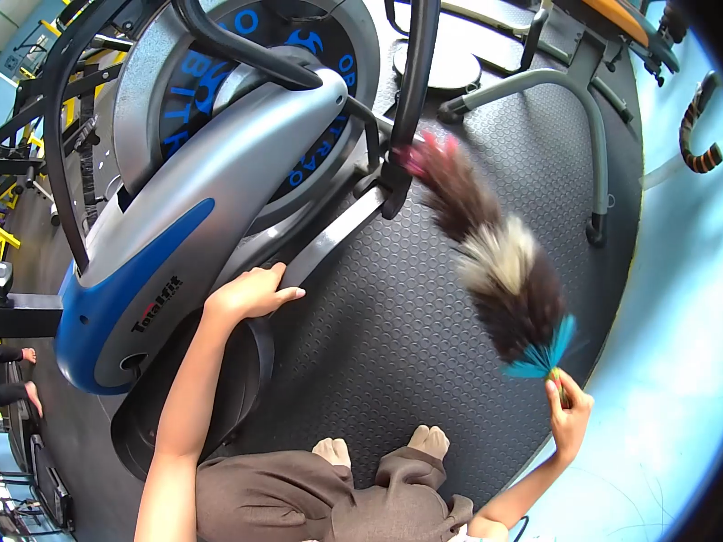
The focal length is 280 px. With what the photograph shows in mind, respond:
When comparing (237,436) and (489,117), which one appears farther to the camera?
(489,117)

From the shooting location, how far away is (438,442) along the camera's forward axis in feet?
1.51

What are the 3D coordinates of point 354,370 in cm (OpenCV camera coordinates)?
(-1.2, 19.7, 52.8)

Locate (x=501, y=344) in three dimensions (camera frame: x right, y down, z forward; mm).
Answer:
(165, 85, 289)

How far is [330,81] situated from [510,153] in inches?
19.05

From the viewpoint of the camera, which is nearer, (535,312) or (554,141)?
(535,312)

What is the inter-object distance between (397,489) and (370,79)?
59.9cm

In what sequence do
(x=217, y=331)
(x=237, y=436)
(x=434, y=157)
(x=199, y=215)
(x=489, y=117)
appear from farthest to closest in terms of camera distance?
(x=489, y=117), (x=237, y=436), (x=434, y=157), (x=199, y=215), (x=217, y=331)

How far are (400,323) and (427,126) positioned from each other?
47.3 centimetres

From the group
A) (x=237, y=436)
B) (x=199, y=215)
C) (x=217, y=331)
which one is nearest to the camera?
(x=217, y=331)

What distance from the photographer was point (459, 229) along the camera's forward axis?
0.998 feet

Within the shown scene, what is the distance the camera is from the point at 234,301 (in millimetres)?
256

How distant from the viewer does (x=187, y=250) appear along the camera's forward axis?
30.1 centimetres

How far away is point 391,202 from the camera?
1.333 feet

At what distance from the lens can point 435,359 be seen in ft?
1.68

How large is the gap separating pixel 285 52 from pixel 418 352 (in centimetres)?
54.2

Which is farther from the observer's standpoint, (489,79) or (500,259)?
(489,79)

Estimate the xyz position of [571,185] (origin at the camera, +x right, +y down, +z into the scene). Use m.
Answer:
(0.541, -0.207, 0.532)

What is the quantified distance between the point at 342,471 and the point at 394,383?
0.21m

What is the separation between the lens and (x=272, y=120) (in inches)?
10.81

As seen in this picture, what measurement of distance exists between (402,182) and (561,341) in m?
0.32

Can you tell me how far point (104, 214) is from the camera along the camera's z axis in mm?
228

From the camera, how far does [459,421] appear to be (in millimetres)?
480
